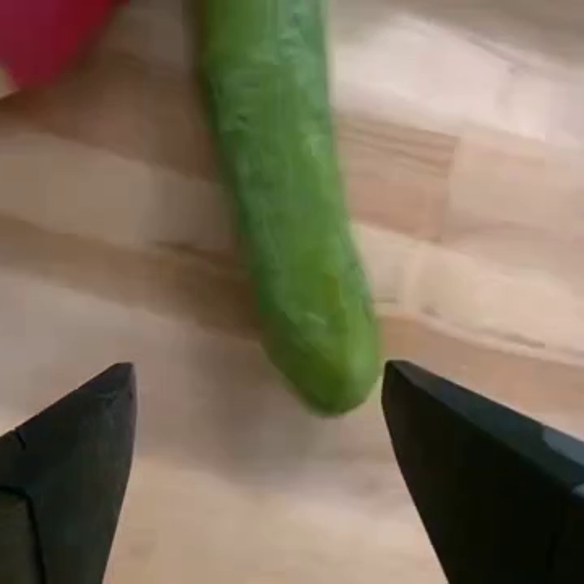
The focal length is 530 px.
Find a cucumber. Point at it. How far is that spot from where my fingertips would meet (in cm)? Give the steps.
Where the fingertips would meet: at (268, 382), depth ≈ 10.9 cm
Cucumber: at (263, 34), depth ≈ 14.0 cm
Ahead = object depth − fingertip depth = 14.0 − 10.9 = 3.1 cm
Right of the fingertips ≈ 0.2 cm
Down from the fingertips ≈ -8.7 cm
Total distance = √(ahead² + right² + down²) = √(3.1² + 0.2² + (-8.7)²) = 9.2 cm
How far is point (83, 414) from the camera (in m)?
0.078
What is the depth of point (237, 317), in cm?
16.4
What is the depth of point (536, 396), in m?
0.170
